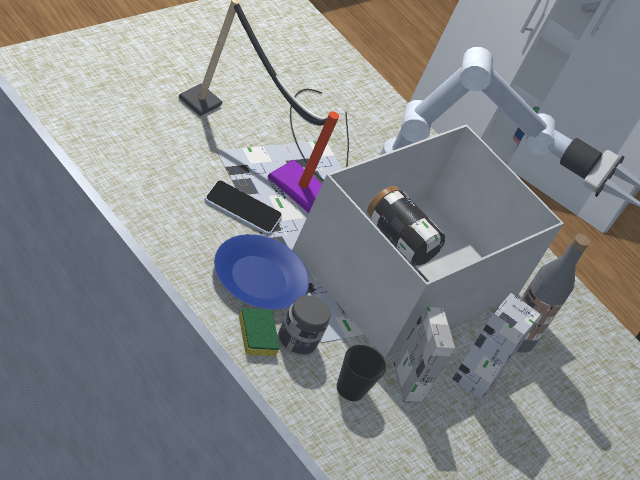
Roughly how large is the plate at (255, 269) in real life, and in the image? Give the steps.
True size ≈ 18.9 cm
Edges: (215, 256), (307, 287)
Apparent size = √((307 − 215)² + (287 − 256)²) = 97 px
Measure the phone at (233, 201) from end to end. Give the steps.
True size ≈ 15.1 cm
Edges: (210, 189), (275, 224)
Apparent size = √((275 − 210)² + (224 − 189)²) = 74 px
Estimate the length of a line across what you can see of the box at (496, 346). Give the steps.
True size ≈ 7.2 cm
Edges: (479, 335), (511, 356)
Apparent size = √((511 − 479)² + (356 − 335)²) = 38 px
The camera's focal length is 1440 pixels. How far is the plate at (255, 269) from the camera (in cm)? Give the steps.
Depth = focal length × true size ÷ apparent size = 1440 × 18.9 ÷ 97 = 280.6 cm
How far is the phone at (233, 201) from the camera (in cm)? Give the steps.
Depth = focal length × true size ÷ apparent size = 1440 × 15.1 ÷ 74 = 293.8 cm
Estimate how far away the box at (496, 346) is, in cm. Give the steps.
Depth = focal length × true size ÷ apparent size = 1440 × 7.2 ÷ 38 = 272.8 cm
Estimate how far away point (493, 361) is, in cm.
272.1
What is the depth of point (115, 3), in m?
4.54
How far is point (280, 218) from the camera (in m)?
2.94
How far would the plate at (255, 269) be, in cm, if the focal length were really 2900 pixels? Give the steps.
Depth = focal length × true size ÷ apparent size = 2900 × 18.9 ÷ 97 = 565.1 cm
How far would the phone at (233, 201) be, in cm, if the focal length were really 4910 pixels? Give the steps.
Depth = focal length × true size ÷ apparent size = 4910 × 15.1 ÷ 74 = 1001.9 cm
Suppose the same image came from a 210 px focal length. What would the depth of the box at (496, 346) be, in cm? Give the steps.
Depth = focal length × true size ÷ apparent size = 210 × 7.2 ÷ 38 = 39.8 cm
